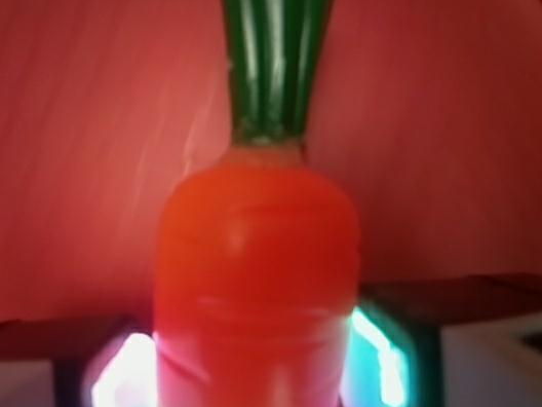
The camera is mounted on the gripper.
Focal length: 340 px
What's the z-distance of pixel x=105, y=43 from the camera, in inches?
around 3.6in
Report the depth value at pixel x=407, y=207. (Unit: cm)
around 9.6cm
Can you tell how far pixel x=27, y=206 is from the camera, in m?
around 0.090m
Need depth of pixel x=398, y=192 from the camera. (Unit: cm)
around 9.5cm
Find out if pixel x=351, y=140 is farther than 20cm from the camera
no
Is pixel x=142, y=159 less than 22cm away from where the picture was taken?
yes
